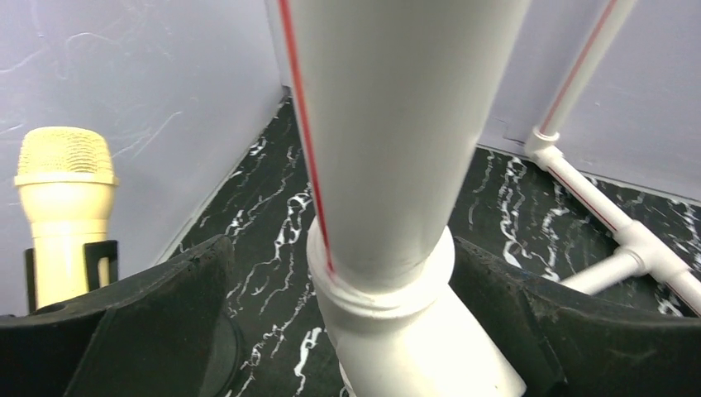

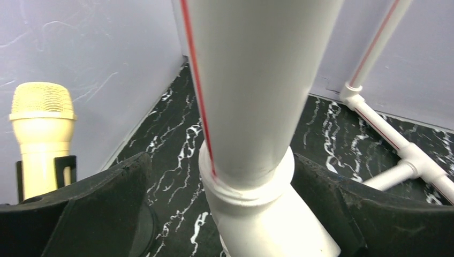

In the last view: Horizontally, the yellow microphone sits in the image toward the left.
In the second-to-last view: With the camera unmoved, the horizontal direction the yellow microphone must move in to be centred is right.
